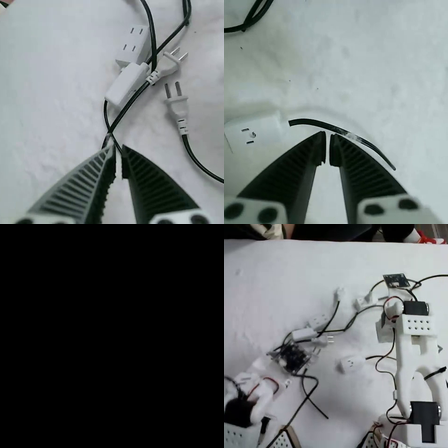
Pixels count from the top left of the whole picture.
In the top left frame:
length estimate for the white adapter block at 125,87 (centimeters) = 5.1
the white adapter block at 125,87 width, estimated (centimeters) = 2.1
